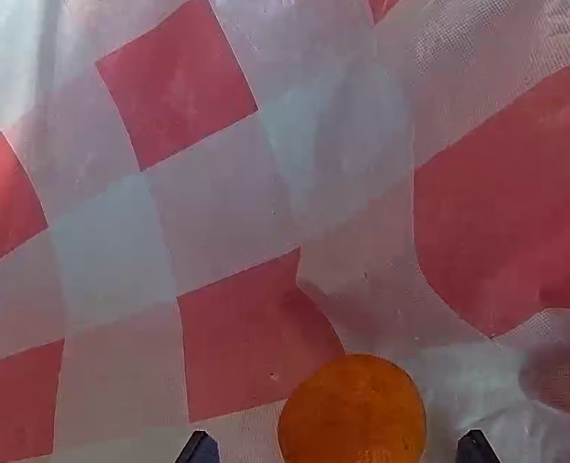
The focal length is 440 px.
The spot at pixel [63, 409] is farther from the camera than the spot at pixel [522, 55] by 65 mm.
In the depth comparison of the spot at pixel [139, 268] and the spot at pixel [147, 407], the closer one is the spot at pixel [147, 407].
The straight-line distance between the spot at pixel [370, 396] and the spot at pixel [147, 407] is 85 mm.
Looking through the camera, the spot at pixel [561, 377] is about 86 mm away.
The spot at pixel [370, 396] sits 98 mm from the camera.
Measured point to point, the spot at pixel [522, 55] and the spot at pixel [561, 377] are 75 mm apart.
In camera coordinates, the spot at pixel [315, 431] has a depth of 97 mm.
